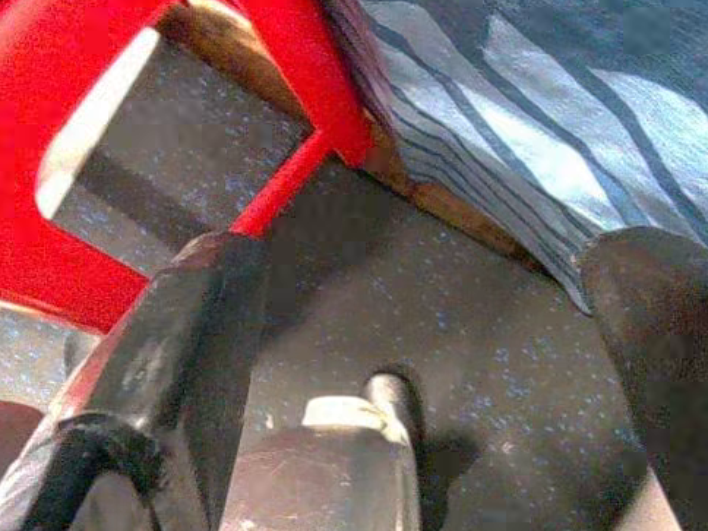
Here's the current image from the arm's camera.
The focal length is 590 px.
### What is the true 3D distance from point [675, 168] to the stool near [19, 133]? (in meters) Leave out the unit.
0.287

### What is the true 3D distance from point [398, 375] to point [108, 56]? (in meters) Leave out the unit.
0.410

### What is the true 3D distance from point [78, 145] to point [528, 530]? (in meters) Leave out the unit.
0.608

### What is the true 3D distance from point [329, 57] to point [615, 335]? (in meters) Leave out the unit.
0.373

### Is the stool near [19, 133] located more distant from the camera compared to point [528, 530]? Write 1 for yes and 0 for no.
0

